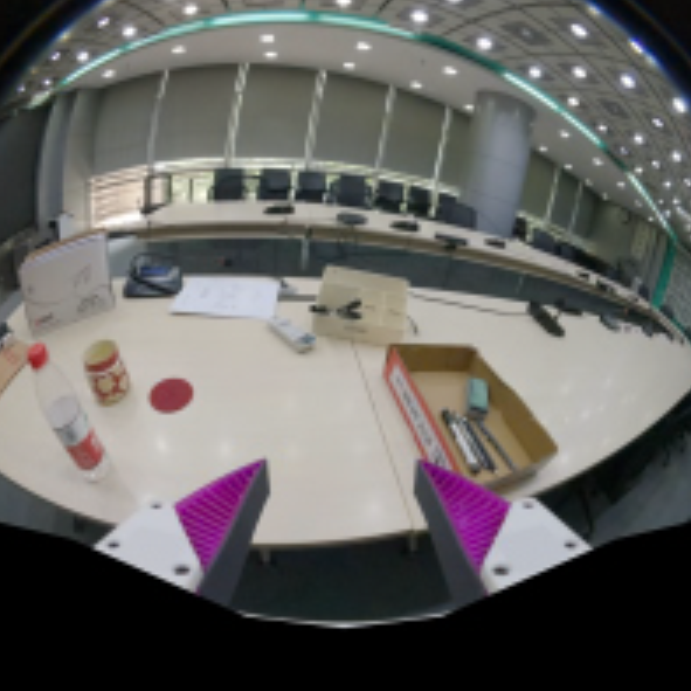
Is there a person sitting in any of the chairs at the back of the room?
No, the chairs are empty.
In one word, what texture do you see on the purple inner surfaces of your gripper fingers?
Ridged
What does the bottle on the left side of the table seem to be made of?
Clear plastic
How far apart are the red disc at (173,394) and the wide pale desk at (303,398) in real space, point to point? A rough figure will do.
0.25m.
For this image, determine the depth of the red disc at (173,394). A rough figure will do.
0.50m.
Could you estimate how far the surface at (587,377) is from the camera? A rough figure will do.
0.79m.
